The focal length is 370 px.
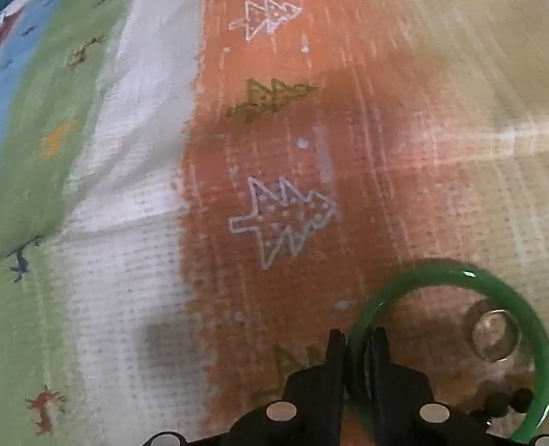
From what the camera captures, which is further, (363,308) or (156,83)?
(156,83)

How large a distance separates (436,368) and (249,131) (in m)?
0.12

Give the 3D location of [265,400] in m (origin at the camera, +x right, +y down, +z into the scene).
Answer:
(-0.005, 0.063, 0.122)

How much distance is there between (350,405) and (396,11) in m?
0.19

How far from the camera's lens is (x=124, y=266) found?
0.15m

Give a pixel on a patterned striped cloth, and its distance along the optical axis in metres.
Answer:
(410, 93), 0.151 metres

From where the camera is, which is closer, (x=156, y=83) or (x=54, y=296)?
(x=54, y=296)

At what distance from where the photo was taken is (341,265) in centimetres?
13.5

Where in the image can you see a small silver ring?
(495, 336)

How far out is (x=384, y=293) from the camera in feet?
0.41

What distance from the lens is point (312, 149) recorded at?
5.89 inches

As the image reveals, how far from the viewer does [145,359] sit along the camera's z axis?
13.9 centimetres

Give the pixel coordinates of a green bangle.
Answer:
(501, 288)

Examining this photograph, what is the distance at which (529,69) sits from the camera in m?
0.14

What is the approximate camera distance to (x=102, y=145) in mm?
190

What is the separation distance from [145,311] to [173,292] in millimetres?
15

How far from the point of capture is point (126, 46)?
0.22 m

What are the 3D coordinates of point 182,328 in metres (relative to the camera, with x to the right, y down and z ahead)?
(-0.037, 0.040, 0.139)

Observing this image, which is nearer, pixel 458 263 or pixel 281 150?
pixel 458 263
